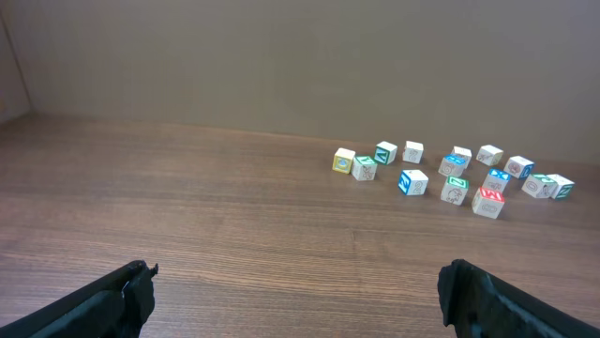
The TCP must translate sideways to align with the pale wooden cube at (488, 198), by 26.8 cm to the right.
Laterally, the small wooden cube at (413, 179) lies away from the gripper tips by 17.1 cm to the right.
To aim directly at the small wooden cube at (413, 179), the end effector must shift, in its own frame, down.
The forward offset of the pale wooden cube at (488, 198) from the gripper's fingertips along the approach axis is 29.8 cm.
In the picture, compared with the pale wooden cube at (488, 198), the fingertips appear lower.
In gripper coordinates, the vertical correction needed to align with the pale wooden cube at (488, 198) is 15.4 cm down.
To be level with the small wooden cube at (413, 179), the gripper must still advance 33.5 cm.
